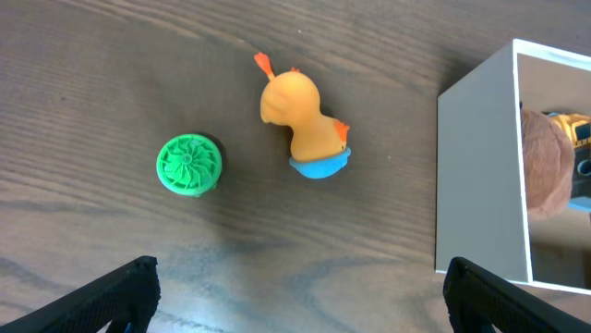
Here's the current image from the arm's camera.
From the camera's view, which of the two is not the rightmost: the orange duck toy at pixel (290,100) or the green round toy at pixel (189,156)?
The green round toy.

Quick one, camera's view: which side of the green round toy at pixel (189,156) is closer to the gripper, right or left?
Right.

